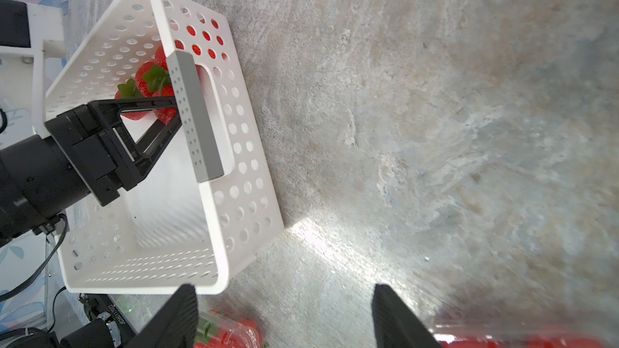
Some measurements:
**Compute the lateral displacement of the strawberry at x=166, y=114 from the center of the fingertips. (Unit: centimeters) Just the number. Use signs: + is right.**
-12.0

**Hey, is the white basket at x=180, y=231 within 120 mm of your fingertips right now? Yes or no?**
no

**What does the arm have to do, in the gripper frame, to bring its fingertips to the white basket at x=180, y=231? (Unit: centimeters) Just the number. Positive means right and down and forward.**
[-13.0, 14.4, 18.3]

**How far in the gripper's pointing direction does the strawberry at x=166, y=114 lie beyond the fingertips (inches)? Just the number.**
7.2

